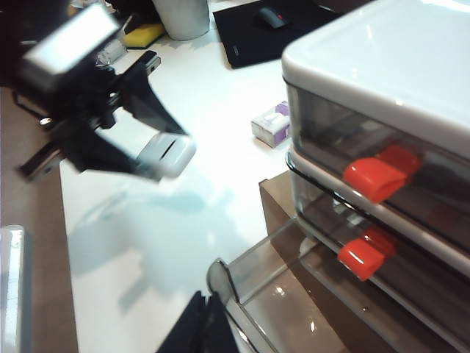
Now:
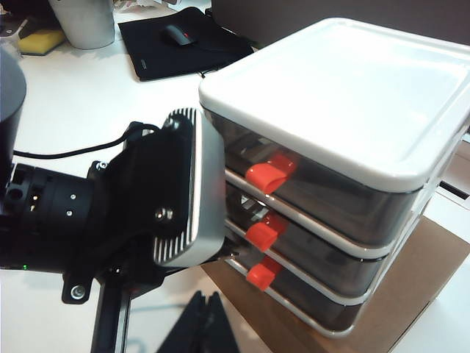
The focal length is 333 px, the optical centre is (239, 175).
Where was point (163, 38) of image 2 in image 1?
[256, 22]
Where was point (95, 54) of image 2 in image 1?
[191, 44]
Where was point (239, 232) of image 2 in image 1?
[330, 244]
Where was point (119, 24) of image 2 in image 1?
[214, 13]
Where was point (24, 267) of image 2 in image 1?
moved
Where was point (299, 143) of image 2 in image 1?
[433, 127]
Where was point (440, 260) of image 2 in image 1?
out of view
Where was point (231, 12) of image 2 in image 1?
out of view
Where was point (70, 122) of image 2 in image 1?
hidden
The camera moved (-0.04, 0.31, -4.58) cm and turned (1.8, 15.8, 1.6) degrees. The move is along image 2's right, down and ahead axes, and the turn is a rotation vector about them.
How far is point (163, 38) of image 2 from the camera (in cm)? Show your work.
Match in image 1: (256, 22)
Lens distortion: small
With the camera's turn undone = (256, 22) rotated by (-1.8, -15.8, -1.6) degrees = (159, 32)
Parallax in y = 32 - 38 = -6 px, too small to triangulate
Depth: about 88.1 cm
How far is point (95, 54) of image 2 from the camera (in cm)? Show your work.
Match in image 1: (191, 44)
Lens distortion: small
With the camera's turn undone = (191, 44) rotated by (-1.8, -15.8, -1.6) degrees = (88, 48)
Parallax in x = 88 - 95 = -7 px, too small to triangulate
Depth: about 87.3 cm
